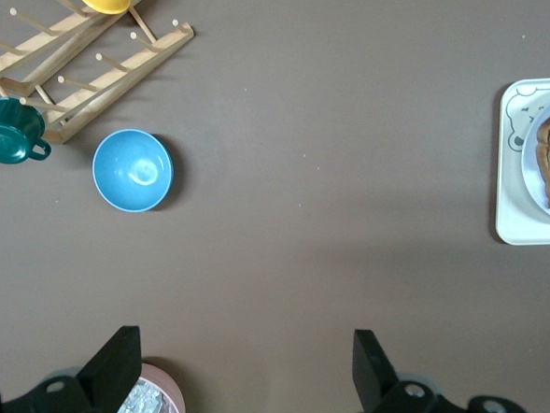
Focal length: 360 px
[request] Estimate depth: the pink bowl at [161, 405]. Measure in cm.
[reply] Maybe 64.3 cm.
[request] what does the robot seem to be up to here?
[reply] maybe sorting or tidying up dishes
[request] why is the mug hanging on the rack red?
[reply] it's not red, it's dark green
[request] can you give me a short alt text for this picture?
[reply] gripper view of dishes and a wooden rack on a grey-brown surface
